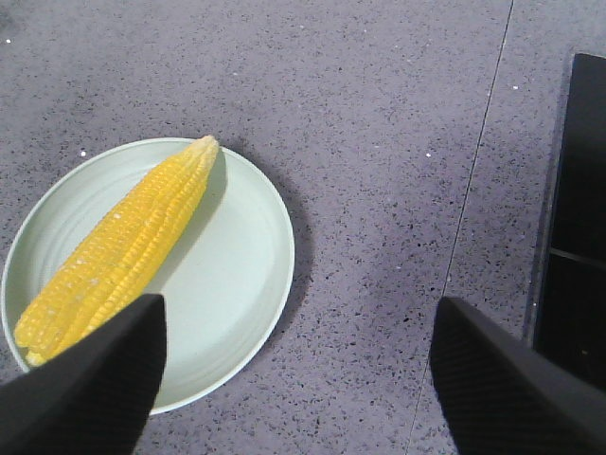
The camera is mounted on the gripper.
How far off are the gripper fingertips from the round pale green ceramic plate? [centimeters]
21.8 centimetres

